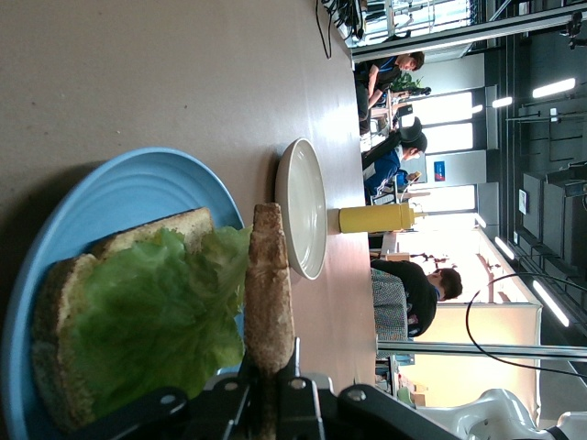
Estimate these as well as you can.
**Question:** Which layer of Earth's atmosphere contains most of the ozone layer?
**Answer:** The stratosphere

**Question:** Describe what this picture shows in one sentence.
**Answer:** In a sideways view, a black gripper holds a slice of bread next to a blue plate with lettuce on bread, with a bowl and a yellow bottle on the table and people sitting in the background.

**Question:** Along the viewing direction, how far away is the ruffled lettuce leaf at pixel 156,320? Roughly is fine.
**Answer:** 7 inches

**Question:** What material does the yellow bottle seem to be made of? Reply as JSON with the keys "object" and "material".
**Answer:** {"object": "yellow bottle", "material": "plastic"}

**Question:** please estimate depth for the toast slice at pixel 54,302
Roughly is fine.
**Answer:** 6 inches

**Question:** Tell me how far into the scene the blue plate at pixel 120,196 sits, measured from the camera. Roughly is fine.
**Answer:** 8 inches

